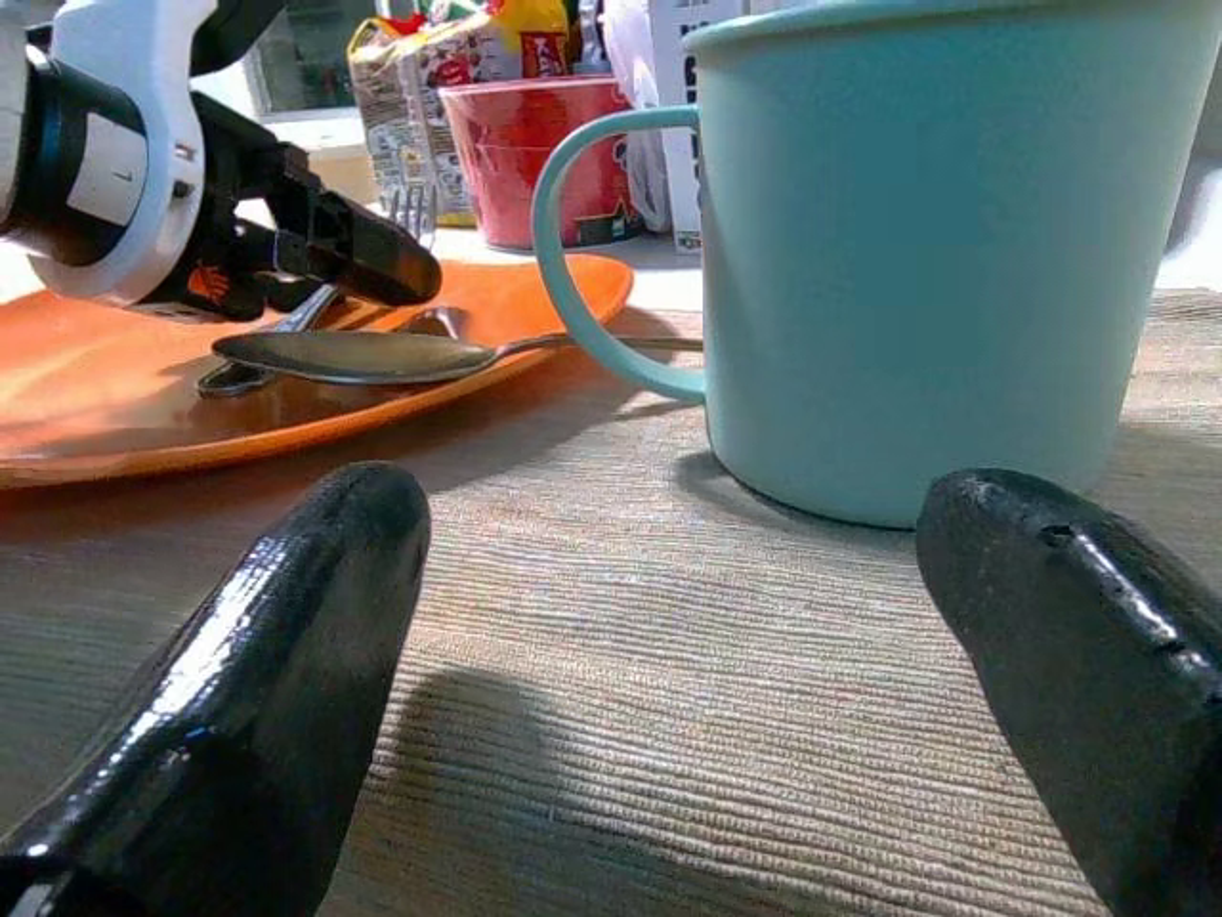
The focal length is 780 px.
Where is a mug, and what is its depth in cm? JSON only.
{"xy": [940, 182], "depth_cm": 10.4}
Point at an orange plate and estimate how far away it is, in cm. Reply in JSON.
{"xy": [100, 402], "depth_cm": 22.0}
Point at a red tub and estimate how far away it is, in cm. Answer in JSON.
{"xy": [506, 125], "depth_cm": 38.8}
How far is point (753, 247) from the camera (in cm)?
12.5
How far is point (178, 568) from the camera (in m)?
0.14
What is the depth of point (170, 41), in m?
0.19
